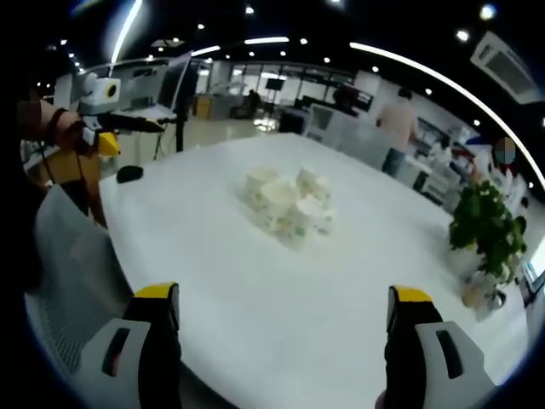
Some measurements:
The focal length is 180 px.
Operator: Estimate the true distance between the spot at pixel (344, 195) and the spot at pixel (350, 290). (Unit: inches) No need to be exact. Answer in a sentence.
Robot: The Euclidean distance from the spot at pixel (344, 195) to the spot at pixel (350, 290) measures 15 in.
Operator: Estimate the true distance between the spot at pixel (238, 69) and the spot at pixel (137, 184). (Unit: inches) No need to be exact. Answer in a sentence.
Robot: The Euclidean distance from the spot at pixel (238, 69) to the spot at pixel (137, 184) measures 260 in.
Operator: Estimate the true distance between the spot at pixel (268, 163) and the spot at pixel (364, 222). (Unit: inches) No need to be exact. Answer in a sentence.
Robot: The Euclidean distance from the spot at pixel (268, 163) to the spot at pixel (364, 222) measures 16 in.
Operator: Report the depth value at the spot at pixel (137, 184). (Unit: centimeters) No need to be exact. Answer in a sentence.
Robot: From where the picture was taken, the spot at pixel (137, 184) is about 39 cm away.
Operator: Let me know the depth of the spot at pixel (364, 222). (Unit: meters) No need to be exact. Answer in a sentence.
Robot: Seen from the camera, the spot at pixel (364, 222) lies at a depth of 0.48 m.
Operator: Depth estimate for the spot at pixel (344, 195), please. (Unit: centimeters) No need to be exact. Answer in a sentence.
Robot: Along the camera's viewing axis, the spot at pixel (344, 195) is 59 cm out.
